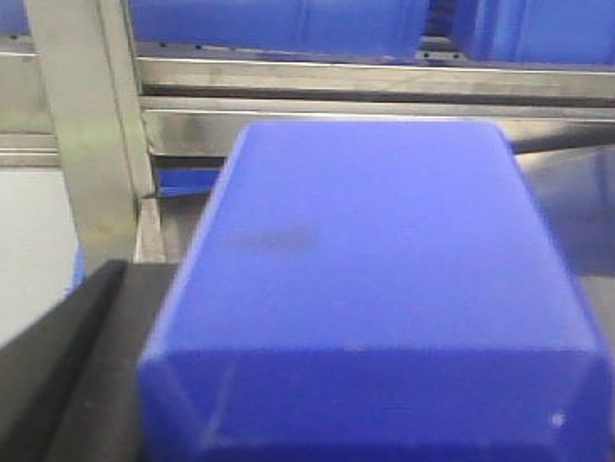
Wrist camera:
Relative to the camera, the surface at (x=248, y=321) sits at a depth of 7.6 centimetres.
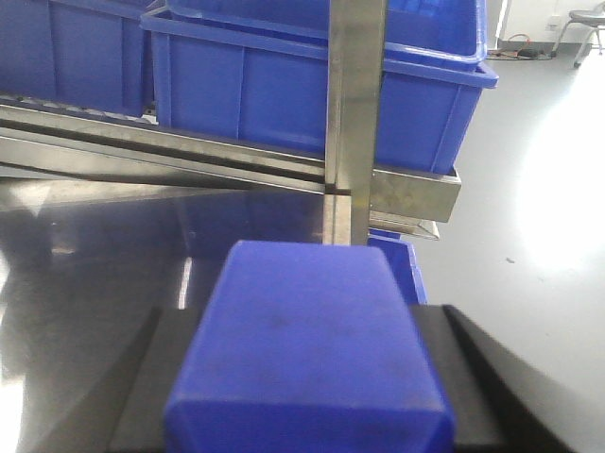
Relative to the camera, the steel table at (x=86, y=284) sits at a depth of 45.6 centimetres.
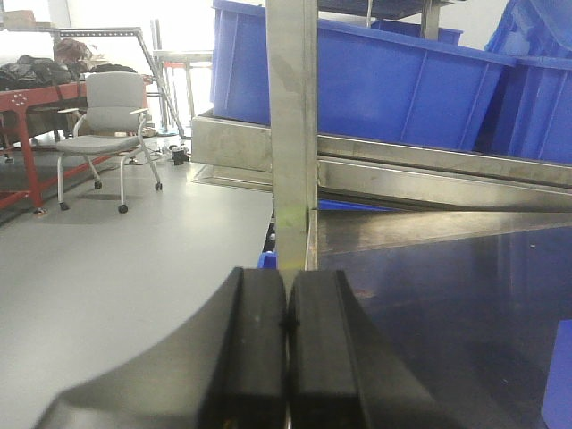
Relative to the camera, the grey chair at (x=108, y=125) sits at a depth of 270.5 centimetres.
